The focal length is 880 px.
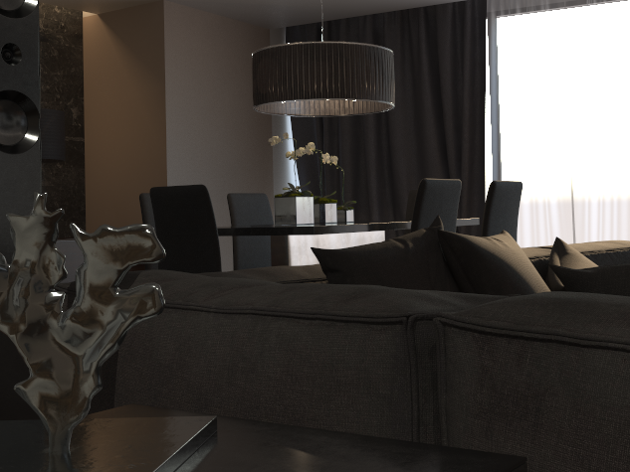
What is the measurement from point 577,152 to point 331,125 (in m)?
2.25

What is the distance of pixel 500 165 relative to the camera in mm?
7237

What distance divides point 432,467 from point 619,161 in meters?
6.23

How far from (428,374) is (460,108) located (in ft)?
20.6

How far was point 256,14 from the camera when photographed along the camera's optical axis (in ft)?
24.1

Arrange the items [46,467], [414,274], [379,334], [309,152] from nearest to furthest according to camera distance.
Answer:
[46,467]
[379,334]
[414,274]
[309,152]

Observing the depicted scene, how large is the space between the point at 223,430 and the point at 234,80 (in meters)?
6.65

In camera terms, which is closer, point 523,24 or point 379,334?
point 379,334

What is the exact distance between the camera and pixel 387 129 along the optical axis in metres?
7.64

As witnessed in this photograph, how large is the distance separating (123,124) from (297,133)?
1.68m

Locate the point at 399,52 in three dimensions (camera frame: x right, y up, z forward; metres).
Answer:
(0.73, 1.59, 7.48)

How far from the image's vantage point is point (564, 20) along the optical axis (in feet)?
22.5

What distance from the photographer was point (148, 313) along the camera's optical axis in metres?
0.94

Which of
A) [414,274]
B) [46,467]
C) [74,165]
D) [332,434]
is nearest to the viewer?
[46,467]

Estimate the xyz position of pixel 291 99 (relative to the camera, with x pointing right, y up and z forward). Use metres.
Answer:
(-0.12, 0.72, 4.61)

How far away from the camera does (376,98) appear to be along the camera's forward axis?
4676 millimetres

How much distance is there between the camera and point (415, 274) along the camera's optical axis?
7.16 feet

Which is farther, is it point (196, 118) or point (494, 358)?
point (196, 118)

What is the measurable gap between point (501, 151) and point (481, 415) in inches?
250

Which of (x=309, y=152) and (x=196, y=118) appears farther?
(x=196, y=118)

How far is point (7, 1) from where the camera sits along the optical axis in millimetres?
1361

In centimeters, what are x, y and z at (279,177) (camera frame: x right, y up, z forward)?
(-32, 54, 805)

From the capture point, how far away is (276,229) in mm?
4176
